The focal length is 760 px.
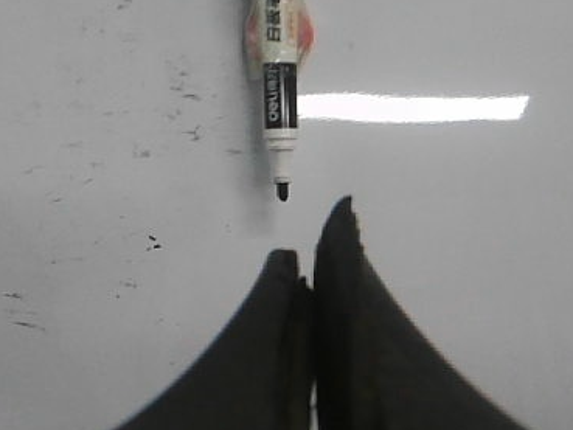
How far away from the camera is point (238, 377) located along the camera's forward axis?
84 mm

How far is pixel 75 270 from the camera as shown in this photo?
0.34 m

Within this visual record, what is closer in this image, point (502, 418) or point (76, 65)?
point (502, 418)

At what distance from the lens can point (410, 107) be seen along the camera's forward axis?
340 millimetres

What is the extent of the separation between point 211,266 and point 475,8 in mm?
166

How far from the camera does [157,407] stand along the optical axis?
79 millimetres

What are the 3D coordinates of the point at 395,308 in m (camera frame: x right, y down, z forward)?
(0.014, 0.012, 0.102)

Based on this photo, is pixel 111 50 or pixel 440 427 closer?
pixel 440 427

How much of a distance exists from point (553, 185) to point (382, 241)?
83mm

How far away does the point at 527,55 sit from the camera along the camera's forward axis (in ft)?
1.12

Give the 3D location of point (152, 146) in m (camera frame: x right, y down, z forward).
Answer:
(-0.058, -0.030, 0.333)

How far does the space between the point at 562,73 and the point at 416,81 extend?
2.70 inches

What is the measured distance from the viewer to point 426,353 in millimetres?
90

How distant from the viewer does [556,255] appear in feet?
1.14

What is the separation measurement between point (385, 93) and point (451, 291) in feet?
0.31

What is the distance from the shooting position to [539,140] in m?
0.34
